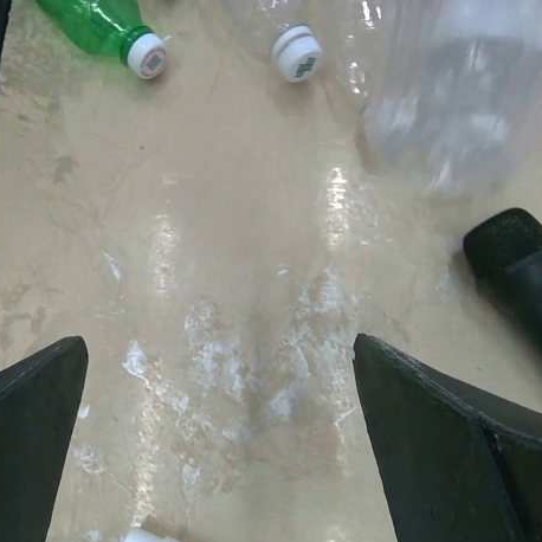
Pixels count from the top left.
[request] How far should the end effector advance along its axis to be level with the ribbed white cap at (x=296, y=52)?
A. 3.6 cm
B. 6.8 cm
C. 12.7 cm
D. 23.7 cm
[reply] D
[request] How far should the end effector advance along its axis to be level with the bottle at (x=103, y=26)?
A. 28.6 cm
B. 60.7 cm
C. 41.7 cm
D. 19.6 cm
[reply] A
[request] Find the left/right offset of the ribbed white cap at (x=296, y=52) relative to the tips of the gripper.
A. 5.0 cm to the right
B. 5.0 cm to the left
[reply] A
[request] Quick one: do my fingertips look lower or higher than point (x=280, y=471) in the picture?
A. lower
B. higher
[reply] B
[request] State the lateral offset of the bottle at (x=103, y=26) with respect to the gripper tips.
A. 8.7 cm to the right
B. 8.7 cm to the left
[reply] B
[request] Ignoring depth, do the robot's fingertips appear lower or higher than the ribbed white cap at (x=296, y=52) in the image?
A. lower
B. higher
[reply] A
